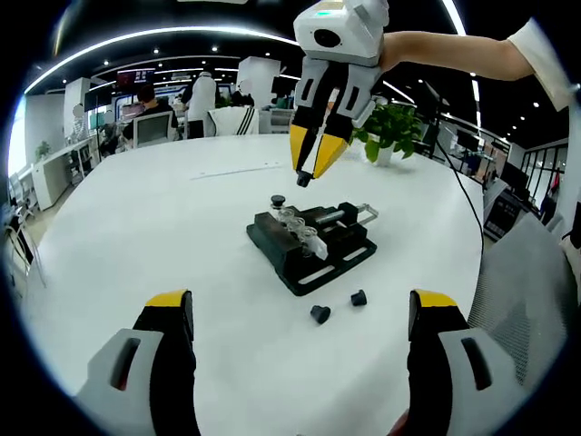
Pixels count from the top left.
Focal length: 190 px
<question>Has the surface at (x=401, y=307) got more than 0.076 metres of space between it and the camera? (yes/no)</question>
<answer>Yes</answer>
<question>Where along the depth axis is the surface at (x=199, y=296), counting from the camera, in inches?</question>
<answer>About 6.8 inches</answer>
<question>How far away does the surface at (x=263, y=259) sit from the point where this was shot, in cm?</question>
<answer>About 23.9 centimetres</answer>
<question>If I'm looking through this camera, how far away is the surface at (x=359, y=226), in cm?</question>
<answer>About 28.6 centimetres</answer>
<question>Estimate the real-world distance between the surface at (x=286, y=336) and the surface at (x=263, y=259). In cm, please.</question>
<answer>About 10.8 centimetres</answer>
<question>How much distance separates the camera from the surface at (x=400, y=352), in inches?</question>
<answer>About 5.2 inches</answer>
